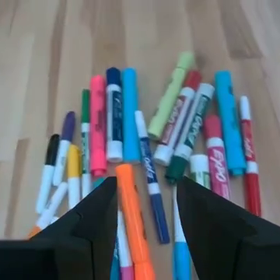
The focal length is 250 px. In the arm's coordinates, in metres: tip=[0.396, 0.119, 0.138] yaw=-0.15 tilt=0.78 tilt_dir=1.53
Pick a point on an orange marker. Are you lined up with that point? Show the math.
Orange marker: at (131, 218)
Going straight down, the gripper lands at: (150, 222)
Error right in the picture ≈ -0.017 m
Error up in the picture ≈ 0.003 m
Picture right, in the arm's axes = (cos(yaw), sin(yaw)) = (cos(-0.15), sin(-0.15)) = (0.989, -0.149)
Picture up, in the arm's axes = (-sin(yaw), cos(yaw)) = (0.149, 0.989)
Move = error right × picture right + error up × picture up = -0.017 × (0.989, -0.149) + 0.003 × (0.149, 0.989) = (-0.016, 0.005) m
Target = tip + move = (0.396, 0.119) + (-0.016, 0.005) = (0.380, 0.124) m
Distance to move = √((-0.016)² + 0.005²) = 0.017 m
Lined up (within 0.02 m)? 0.017 < 0.02, so yes
